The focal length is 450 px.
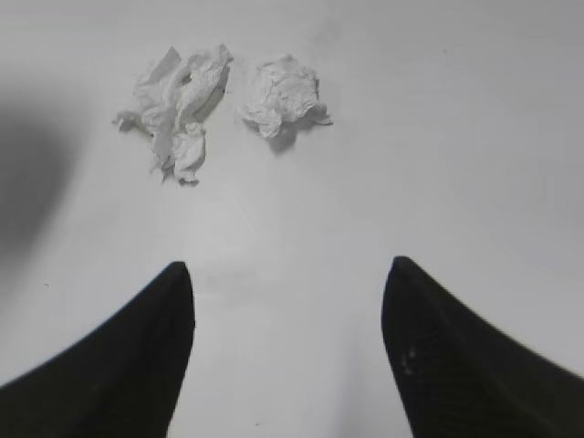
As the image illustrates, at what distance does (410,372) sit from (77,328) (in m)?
0.271

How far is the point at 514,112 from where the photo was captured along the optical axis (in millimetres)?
342

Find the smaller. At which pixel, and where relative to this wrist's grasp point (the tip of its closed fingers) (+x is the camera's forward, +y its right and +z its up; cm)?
(284, 91), offset (20.9, -0.6, 10.7)

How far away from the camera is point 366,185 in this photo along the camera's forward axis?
328mm

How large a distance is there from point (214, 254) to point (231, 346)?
0.209ft

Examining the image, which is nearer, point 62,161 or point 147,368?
point 147,368

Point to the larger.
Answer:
(178, 104)

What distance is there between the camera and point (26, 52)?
15.40 inches

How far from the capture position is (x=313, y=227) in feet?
1.047

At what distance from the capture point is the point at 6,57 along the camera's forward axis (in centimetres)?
39.0

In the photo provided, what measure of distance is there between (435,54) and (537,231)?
0.160 m

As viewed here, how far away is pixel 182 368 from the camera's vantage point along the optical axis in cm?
10.9

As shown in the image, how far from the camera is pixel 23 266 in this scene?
323mm

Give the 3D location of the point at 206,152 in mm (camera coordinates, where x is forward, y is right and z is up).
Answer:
(346, -67, 38)

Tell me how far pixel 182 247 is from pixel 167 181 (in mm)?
54

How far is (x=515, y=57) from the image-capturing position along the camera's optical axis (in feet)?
1.181

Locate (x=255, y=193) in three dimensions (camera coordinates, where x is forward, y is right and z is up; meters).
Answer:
(0.331, -0.028, 0.006)

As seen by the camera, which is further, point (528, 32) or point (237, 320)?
point (528, 32)

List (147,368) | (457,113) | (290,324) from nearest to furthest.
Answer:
(147,368) < (290,324) < (457,113)
